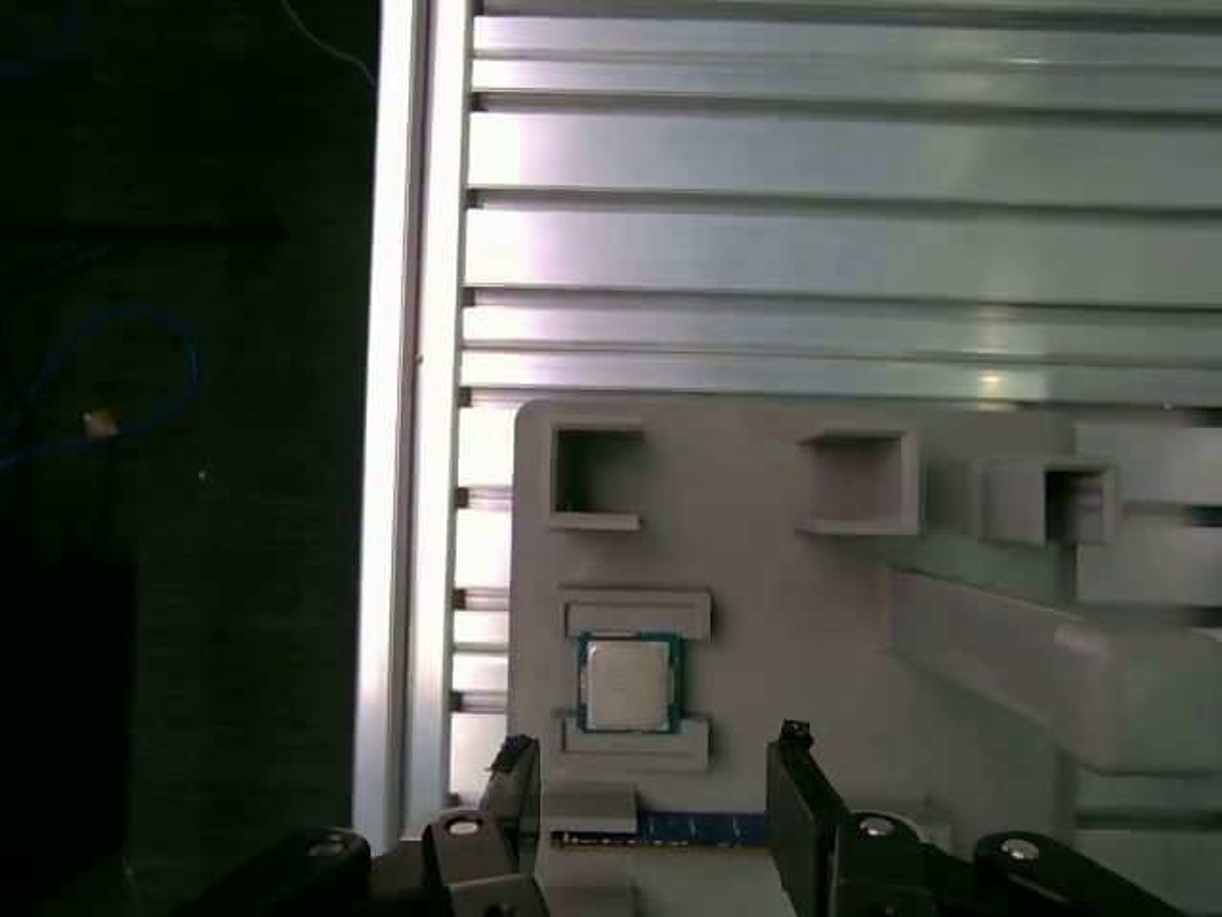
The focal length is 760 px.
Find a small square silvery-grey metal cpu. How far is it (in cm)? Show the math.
Location: (625, 669)
Edge pixels: (580, 681), (679, 684)
Apparent size = √((679 - 580)² + (684 - 681)²) = 99 px
Real size ≈ 3.6 cm
Distance from the camera = focal length · real size / apparent size = 760 · 3.6 / 99 = 27.6 cm
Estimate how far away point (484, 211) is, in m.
0.304
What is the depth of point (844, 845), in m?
0.104
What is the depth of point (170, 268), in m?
1.186
